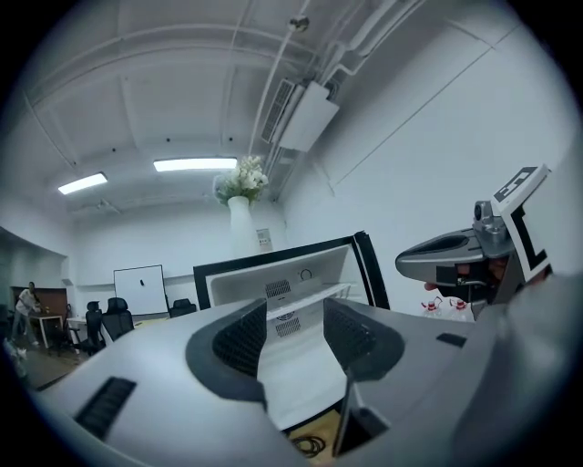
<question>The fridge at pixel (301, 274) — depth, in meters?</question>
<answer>0.518 meters.</answer>
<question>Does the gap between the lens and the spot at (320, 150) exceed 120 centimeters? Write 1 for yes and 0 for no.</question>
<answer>1</answer>
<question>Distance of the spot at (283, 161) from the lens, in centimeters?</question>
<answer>266.1 centimeters.</answer>
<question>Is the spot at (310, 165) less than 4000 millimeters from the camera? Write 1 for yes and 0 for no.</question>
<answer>1</answer>
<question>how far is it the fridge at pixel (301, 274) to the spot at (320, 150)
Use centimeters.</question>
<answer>236.3 centimeters.</answer>
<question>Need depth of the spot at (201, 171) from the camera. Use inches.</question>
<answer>87.1 inches.</answer>
